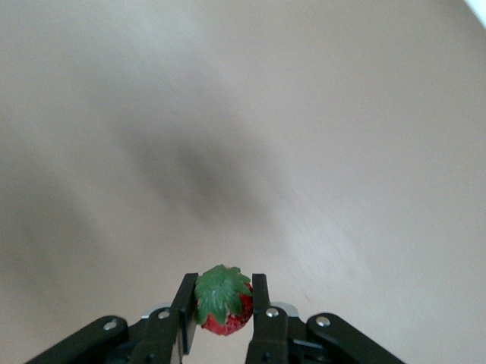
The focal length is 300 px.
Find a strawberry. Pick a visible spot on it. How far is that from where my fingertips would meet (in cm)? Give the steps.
Where the fingertips would meet: pixel (225, 290), depth ≈ 16.4 cm
Strawberry: pixel (223, 290), depth ≈ 13.0 cm
Ahead = object depth − fingertip depth = 13.0 − 16.4 = -3.4 cm
Right of the fingertips ≈ 0.1 cm
Down from the fingertips ≈ -1.2 cm
Total distance = √(ahead² + right² + down²) = √((-3.4)² + 0.1² + (-1.2)²) = 3.6 cm
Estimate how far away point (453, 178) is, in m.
0.27
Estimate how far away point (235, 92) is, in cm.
27.7
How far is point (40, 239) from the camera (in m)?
0.29
